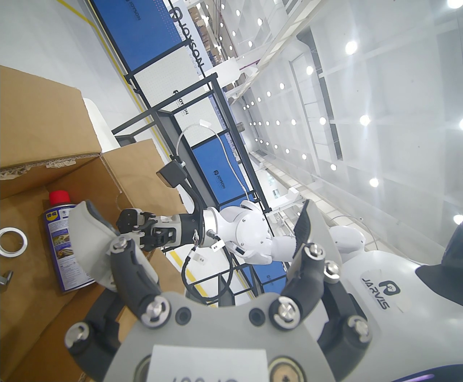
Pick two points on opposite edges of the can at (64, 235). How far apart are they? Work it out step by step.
Physical size: about 15.8 cm
Endpoints: (57, 205), (77, 289)
Apparent size = sqrt((77 - 57)^2 + (289 - 205)^2) = 86 px
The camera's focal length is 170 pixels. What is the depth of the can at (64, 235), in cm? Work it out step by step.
Depth = focal length * physical size / apparent size = 170 * 15.8 / 86 = 31.2 cm
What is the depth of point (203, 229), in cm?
30.9
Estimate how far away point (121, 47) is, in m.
2.466
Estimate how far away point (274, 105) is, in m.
6.235
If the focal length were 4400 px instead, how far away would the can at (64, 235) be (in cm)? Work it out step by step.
Depth = focal length * physical size / apparent size = 4400 * 15.8 / 86 = 808.4 cm
